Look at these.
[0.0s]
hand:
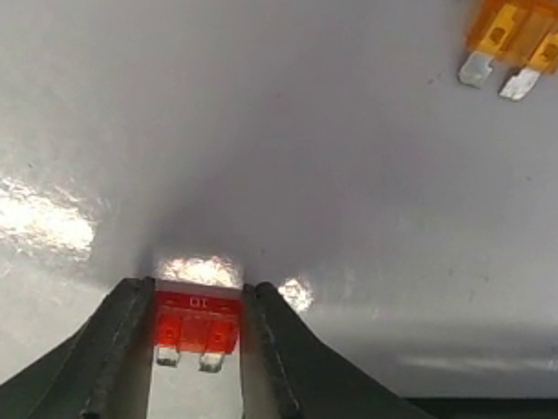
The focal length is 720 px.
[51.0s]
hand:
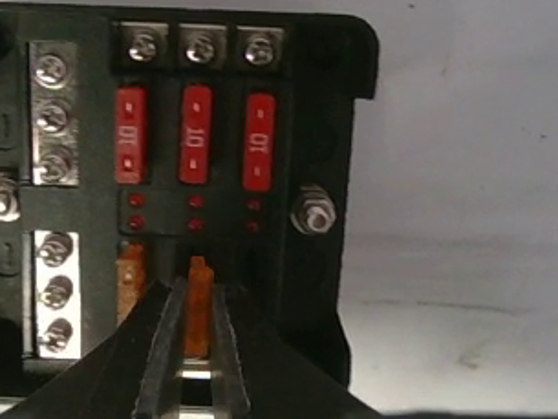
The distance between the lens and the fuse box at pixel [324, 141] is 15.7 cm.
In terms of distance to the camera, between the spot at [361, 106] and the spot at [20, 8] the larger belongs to the spot at [361, 106].
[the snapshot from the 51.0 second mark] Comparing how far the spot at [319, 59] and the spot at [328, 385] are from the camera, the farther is the spot at [319, 59].
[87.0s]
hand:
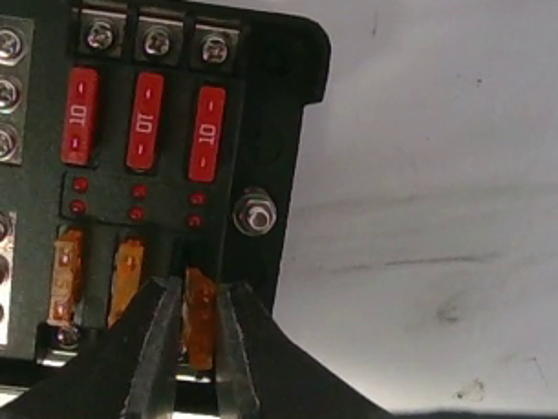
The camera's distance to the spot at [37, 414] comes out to 7.6 cm.
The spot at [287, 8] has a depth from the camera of 17.2 cm.
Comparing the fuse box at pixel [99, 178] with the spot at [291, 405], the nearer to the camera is the spot at [291, 405].
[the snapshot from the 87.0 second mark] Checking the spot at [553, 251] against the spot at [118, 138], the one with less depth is the spot at [118, 138].
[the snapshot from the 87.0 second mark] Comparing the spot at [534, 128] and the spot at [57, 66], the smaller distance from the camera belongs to the spot at [57, 66].
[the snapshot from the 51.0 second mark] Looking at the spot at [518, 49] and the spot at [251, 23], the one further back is the spot at [518, 49].
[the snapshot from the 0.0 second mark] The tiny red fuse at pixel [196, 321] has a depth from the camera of 14.8 cm.
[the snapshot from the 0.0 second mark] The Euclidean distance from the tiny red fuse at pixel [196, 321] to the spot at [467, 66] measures 7.2 cm.
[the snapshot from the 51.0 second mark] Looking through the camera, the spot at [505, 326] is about 19.2 cm away.
